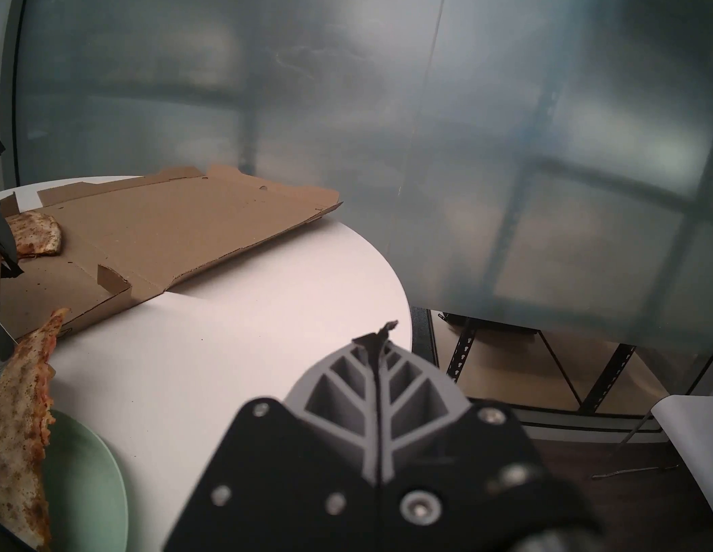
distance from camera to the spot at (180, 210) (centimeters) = 60.5
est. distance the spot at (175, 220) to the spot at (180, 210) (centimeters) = 4.9
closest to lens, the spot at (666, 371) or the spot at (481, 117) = spot at (481, 117)
